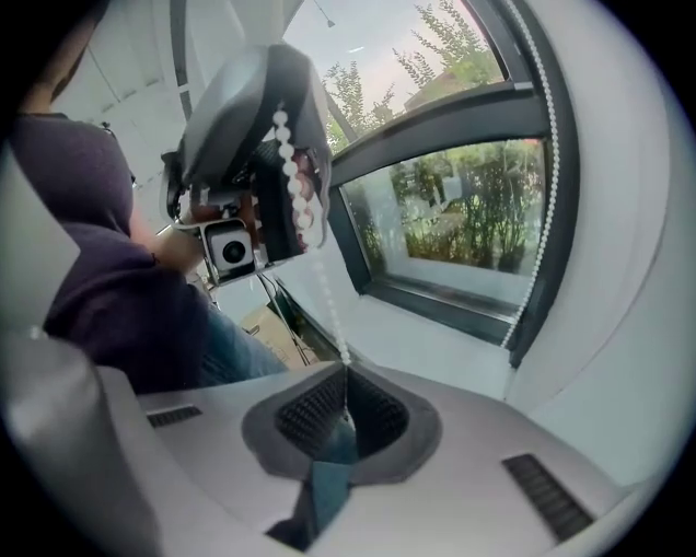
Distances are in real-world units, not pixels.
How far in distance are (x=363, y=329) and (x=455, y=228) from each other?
0.560 metres

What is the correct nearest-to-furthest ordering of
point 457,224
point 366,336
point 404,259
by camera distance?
point 457,224 < point 366,336 < point 404,259

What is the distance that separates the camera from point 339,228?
2.490 feet

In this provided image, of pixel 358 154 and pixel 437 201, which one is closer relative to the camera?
pixel 358 154

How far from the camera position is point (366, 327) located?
0.722 m

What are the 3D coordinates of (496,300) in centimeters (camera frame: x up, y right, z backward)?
(-8.3, 57.0, -50.4)

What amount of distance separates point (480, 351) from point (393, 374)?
570 millimetres

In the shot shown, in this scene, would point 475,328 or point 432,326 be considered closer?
point 475,328

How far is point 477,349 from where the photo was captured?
43.8 centimetres

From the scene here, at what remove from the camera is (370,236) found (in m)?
0.840

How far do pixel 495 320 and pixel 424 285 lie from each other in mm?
347

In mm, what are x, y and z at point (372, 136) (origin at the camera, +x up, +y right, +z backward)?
(383, 65, -361)

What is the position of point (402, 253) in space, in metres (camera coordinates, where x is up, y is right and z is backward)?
(0.126, 0.270, -0.795)

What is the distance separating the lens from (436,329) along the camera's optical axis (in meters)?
0.568

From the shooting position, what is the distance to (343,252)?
79.9 cm

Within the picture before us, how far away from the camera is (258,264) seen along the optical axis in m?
0.129

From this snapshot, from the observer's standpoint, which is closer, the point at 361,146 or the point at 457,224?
the point at 361,146

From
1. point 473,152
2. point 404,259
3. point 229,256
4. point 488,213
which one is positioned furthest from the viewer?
point 404,259

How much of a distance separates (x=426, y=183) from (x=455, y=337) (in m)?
0.562

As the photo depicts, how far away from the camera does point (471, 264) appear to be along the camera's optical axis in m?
0.546

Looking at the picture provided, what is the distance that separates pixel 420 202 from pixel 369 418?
0.672 m

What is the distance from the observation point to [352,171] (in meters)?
0.492

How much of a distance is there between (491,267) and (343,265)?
25.16 inches
